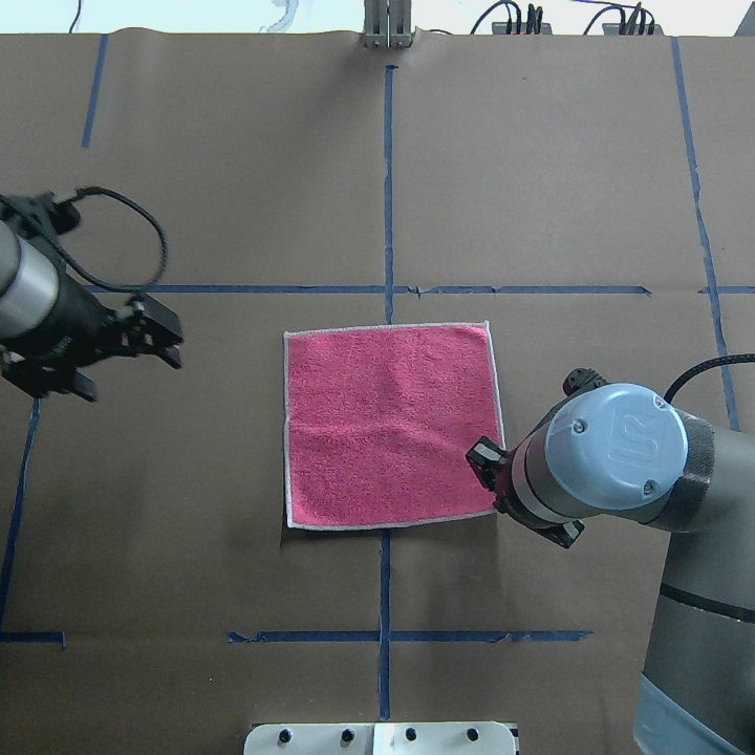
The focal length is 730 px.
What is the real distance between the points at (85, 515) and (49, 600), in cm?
9.1
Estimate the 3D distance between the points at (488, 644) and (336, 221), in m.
0.534
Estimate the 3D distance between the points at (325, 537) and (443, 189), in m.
0.466
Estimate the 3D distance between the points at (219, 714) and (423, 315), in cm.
48.5
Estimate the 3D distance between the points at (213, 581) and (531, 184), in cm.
61.8
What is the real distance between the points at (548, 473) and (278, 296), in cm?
50.1
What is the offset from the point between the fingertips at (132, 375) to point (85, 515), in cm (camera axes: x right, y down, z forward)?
-7.8, 15.1, 7.1
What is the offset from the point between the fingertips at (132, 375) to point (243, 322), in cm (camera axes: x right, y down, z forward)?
7.5, -6.5, 16.0
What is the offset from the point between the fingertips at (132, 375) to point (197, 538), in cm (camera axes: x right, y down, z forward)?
4.6, 17.5, 6.6
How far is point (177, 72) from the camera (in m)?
1.016
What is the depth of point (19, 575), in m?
0.770
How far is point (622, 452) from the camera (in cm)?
43.9
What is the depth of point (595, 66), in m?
1.025
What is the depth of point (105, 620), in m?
0.759
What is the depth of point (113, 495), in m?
0.803
